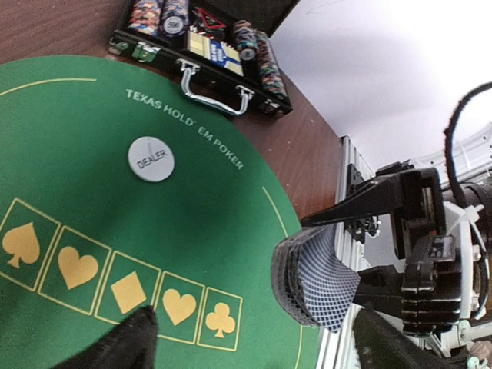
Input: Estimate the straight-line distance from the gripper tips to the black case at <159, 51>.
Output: Right now, the black case at <159, 51> is 293 millimeters from the gripper tips.
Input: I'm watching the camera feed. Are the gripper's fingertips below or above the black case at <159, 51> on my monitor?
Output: The gripper's fingertips appear below the black case at <159, 51> in the 2D image.
